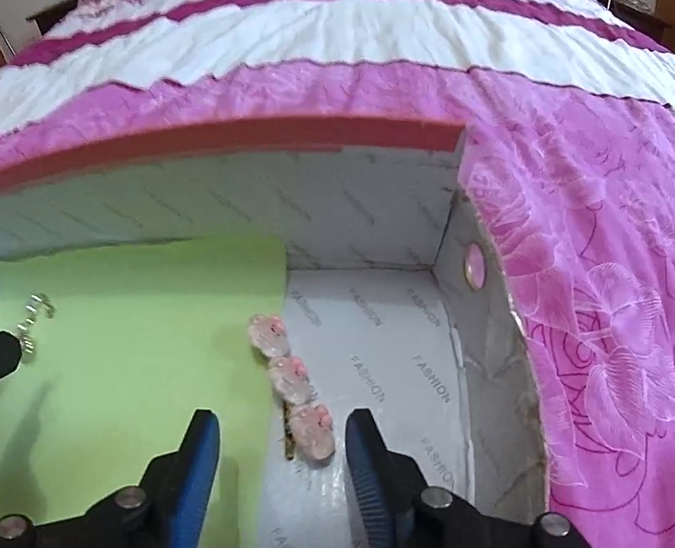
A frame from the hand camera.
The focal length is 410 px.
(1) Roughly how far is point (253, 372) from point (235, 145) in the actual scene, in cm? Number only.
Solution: 8.9
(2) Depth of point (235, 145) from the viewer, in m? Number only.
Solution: 0.134
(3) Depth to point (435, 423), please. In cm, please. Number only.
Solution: 14.5
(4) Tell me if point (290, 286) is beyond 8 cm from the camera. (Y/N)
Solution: Y
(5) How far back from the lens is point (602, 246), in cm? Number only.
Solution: 19.5
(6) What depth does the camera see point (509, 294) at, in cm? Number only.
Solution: 12.1
